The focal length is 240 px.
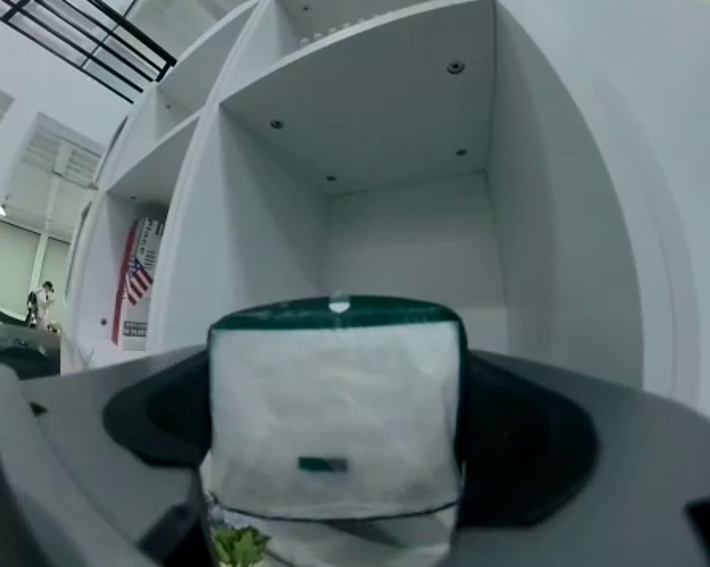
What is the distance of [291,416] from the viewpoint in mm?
73

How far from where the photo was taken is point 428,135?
0.769 ft

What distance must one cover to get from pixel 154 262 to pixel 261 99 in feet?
1.31

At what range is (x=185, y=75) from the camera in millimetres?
363

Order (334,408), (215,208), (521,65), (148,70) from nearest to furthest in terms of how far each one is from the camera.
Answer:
(334,408) → (521,65) → (215,208) → (148,70)

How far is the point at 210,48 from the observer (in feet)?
1.01

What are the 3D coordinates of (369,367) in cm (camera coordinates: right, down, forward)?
(0.4, 2.5, 7.2)

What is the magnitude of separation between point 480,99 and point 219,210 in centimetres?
27.3

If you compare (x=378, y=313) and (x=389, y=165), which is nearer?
(x=378, y=313)

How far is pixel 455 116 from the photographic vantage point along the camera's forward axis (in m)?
0.20

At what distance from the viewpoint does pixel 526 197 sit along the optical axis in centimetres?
15.7

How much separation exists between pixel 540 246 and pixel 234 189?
27.1 centimetres

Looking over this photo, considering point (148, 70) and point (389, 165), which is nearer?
point (389, 165)

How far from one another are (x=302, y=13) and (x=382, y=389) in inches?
21.46

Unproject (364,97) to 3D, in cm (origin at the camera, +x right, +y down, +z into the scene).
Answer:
(1.1, -17.3, 18.3)

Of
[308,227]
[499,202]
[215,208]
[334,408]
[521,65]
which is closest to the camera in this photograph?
[334,408]

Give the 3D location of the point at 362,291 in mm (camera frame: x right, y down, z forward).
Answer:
(11, 12, 352)

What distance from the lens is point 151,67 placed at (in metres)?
1.24

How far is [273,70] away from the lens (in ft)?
0.49

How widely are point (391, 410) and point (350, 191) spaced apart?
1.154 ft

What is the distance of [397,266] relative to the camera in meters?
0.34

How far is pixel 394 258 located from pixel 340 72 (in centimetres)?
24.2

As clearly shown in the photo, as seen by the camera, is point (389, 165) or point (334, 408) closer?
point (334, 408)
